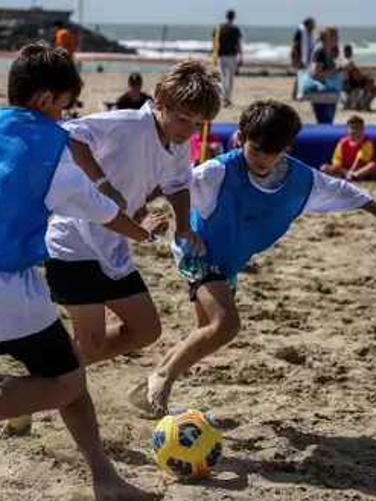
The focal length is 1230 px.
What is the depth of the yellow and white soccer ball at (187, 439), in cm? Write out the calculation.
Edges: (151, 444), (223, 444)
Physical size ≈ 24.9 cm
Apparent size = 223 - 151 = 72 px
Depth = focal length * physical size / apparent size = 1230 * 24.9 / 72 = 425.4 cm
